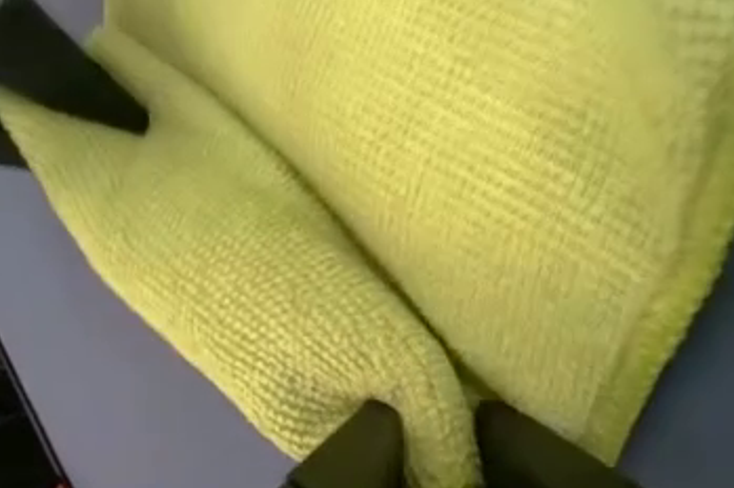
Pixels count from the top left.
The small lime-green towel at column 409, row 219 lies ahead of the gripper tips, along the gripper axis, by 2 centimetres.
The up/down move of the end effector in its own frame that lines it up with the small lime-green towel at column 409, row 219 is 3 centimetres up.
